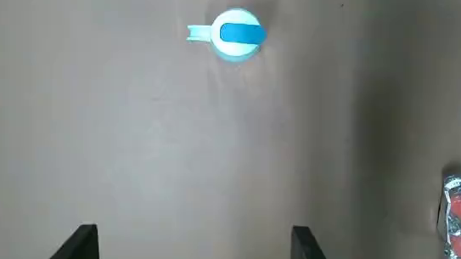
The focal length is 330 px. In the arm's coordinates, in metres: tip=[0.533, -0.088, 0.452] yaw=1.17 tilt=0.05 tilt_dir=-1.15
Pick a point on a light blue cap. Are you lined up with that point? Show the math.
Light blue cap: pixel (236, 34)
Going straight down, the gripper lands at: (222, 111)
Error right in the image ≈ 0.021 m
Error up in the image ≈ 0.117 m
Image right, in the arm's axes = (cos(yaw), sin(yaw)) = (cos(1.17), sin(1.17)) = (0.390, 0.921)
Image up, in the arm's axes = (-sin(yaw), cos(yaw)) = (-0.921, 0.390)
Move = error right × image right + error up × image up = 0.021 × (0.390, 0.921) + 0.117 × (-0.921, 0.390) = (-0.100, 0.065) m
Goal = tip + move = (0.533, -0.088) + (-0.100, 0.065) = (0.433, -0.023) m
Length of the move = √((-0.100)² + 0.065²) = 0.119 m
Lined up (within 0.02 m)? 0.119 ≥ 0.02, so no
